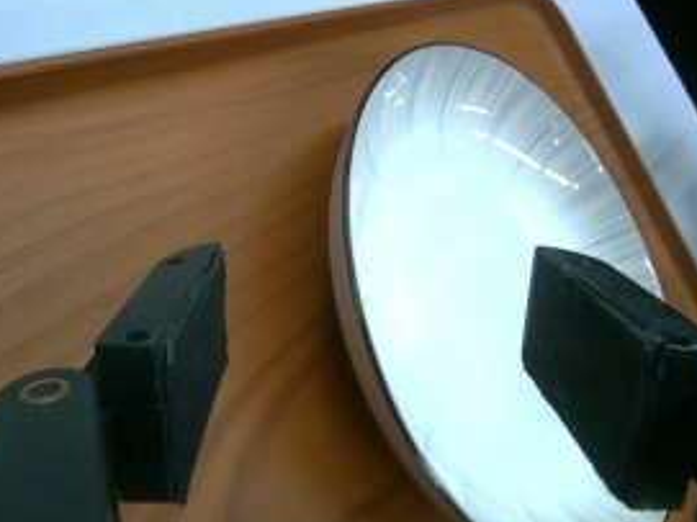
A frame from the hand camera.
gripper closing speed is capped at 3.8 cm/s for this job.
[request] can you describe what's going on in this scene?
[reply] a gripper with two dark fingers is positioned around the rim of a shiny white dish with a brown edge. the dish sits on a brown wood-grain tray, which rests on a pale surface.
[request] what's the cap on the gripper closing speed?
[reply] the gripper closing speed is capped at 3.8 cm/s.
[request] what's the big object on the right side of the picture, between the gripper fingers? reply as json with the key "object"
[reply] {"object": "white oval dish"}
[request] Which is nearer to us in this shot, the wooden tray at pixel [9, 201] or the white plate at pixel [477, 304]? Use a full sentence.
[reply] The wooden tray at pixel [9, 201] and the white plate at pixel [477, 304] differ in depth, and the closer of them is the wooden tray.
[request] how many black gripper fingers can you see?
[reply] two
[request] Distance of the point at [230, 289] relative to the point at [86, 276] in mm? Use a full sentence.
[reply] The 3D distance between the point at [86, 276] and the point at [230, 289] comes to 37 mm.
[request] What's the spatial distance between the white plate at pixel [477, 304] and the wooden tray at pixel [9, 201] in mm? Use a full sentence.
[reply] The wooden tray at pixel [9, 201] lies at a distance from the white plate at pixel [477, 304] of about 158 mm.
